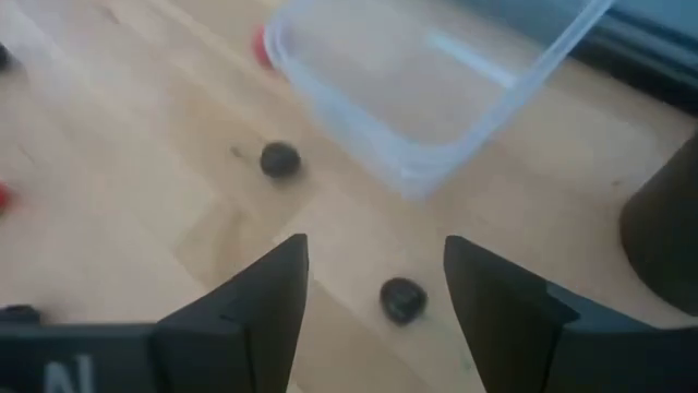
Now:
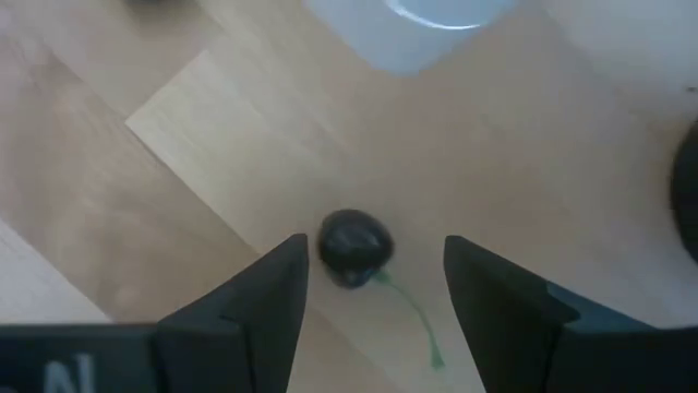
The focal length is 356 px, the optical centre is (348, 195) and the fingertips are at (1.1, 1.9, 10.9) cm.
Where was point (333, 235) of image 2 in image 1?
[388, 292]
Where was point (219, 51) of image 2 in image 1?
[321, 198]
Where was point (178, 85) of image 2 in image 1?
[300, 218]
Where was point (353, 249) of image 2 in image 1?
[401, 297]
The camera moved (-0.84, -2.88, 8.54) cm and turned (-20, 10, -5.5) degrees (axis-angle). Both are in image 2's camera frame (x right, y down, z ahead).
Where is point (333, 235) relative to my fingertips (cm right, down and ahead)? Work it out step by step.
Match in image 1: (388, 292)
Lens distortion: small
Without the rotation = (388, 292) rotated by (20, -10, 5.5) degrees = (322, 165)
Disparity in y = 165 - 235 = -70 px
Pixels from centre = 165 - 195 = -30 px
Depth = (focal length * move down - pixels from centre * move ahead) / disparity = (356 * (-2.88) - (-30) * 8.54) / (-70) = (-1025.28 - (-256.2)) / (-70) = -769.08 / (-70) = 11.0 cm
Right of the camera = (x - centre x) * depth / focal length = (333 - 348) * 11.0 / 356 = -0.5 cm
Down from the camera = (y - centre y) * depth / focal length = (235 - 195) * 11.0 / 356 = 1.2 cm
From the fingertips = (right, down, depth) - fingertips = (-0.5, 1.2, 11.0) - (1.1, 1.9, 10.9) = (-1.6, -0.7, 0.1) cm
Is that point where the fingertips would close? yes
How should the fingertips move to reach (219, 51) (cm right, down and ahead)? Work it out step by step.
Match in image 1: (321, 198)
Lens distortion: small
Without the rotation = (321, 198) rotated by (20, -10, 5.5) degrees = (259, 61)
Disparity in x = 259 - 219 = 40 px
Pixels from centre = 259 - 348 = -89 px
Depth = (focal length * move right - pixels from centre * move ahead) / disparity = (356 * (-0.84) - (-89) * 8.54) / 40 = (-299.04 - (-760.06)) / 40 = 461.02 / 40 = 11.5 cm
Right of the camera = (x - centre x) * depth / focal length = (219 - 348) * 11.5 / 356 = -4.2 cm
Down from the camera = (y - centre y) * depth / focal length = (51 - 195) * 11.5 / 356 = -4.7 cm
From the fingertips = (right, down, depth) - fingertips = (-4.2, -4.7, 11.5) - (1.1, 1.9, 10.9) = (-5.3, -6.6, 0.6) cm
Is that point where the fingertips would close? no
